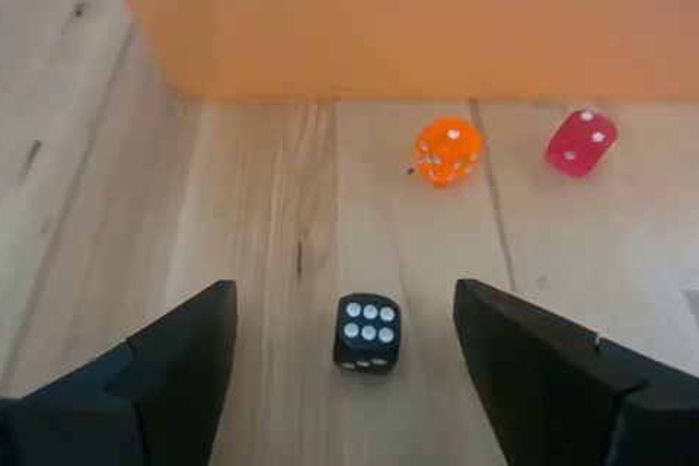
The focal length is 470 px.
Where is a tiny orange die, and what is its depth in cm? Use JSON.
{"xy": [447, 150], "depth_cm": 12.9}
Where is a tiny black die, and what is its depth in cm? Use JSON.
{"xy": [366, 332], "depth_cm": 10.4}
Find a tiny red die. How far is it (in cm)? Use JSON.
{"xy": [580, 141], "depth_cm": 13.2}
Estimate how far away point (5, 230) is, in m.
0.129
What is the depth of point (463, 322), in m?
0.100
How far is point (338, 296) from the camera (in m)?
0.117
